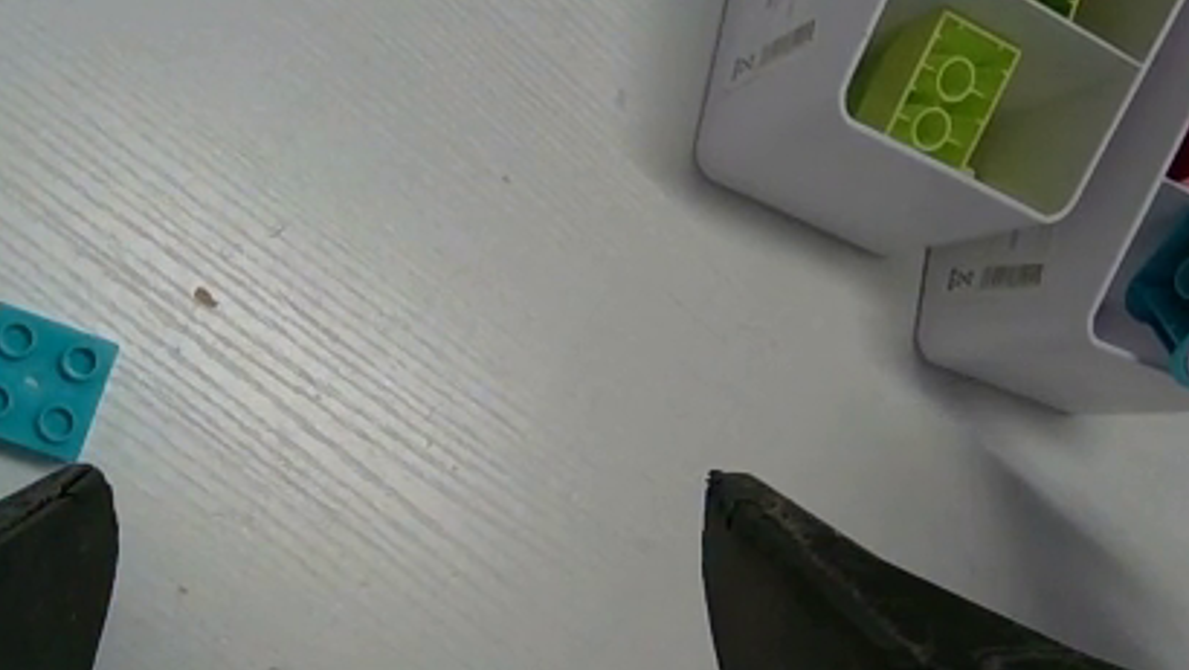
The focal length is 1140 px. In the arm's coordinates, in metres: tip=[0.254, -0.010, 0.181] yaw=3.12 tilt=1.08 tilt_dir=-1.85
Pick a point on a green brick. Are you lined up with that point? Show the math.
Green brick: pixel (926, 88)
Going straight down, the gripper lands at: (151, 511)
Error right in the image ≈ 0.210 m
Error up in the image ≈ 0.128 m
Image right, in the arm's axes = (cos(yaw), sin(yaw)) = (cos(3.12), sin(3.12)) = (-1.000, 0.022)
Image up, in the arm's axes = (-sin(yaw), cos(yaw)) = (-0.022, -1.000)
Move = error right * image right + error up * image up = 0.210 * (-1.000, 0.022) + 0.128 * (-0.022, -1.000) = (-0.213, -0.123) m
New position = tip + move = (0.254, -0.010) + (-0.213, -0.123) = (0.041, -0.133) m
Distance to move = sqrt((-0.213)^2 + (-0.123)^2) = 0.246 m
Lined up (within 0.02 m)? 0.246 >= 0.02, so no
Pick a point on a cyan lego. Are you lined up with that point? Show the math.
Cyan lego: pixel (33, 393)
Going straight down, the gripper lands at: (151, 511)
Error right in the image ≈ -0.034 m
Error up in the image ≈ 0.028 m
Image right, in the arm's axes = (cos(yaw), sin(yaw)) = (cos(3.12), sin(3.12)) = (-1.000, 0.022)
Image up, in the arm's axes = (-sin(yaw), cos(yaw)) = (-0.022, -1.000)
Move = error right * image right + error up * image up = -0.034 * (-1.000, 0.022) + 0.028 * (-0.022, -1.000) = (0.033, -0.029) m
New position = tip + move = (0.254, -0.010) + (0.033, -0.029) = (0.287, -0.039) m
Distance to move = sqrt(0.033^2 + (-0.029)^2) = 0.044 m
Lined up (within 0.02 m)? 0.044 >= 0.02, so no
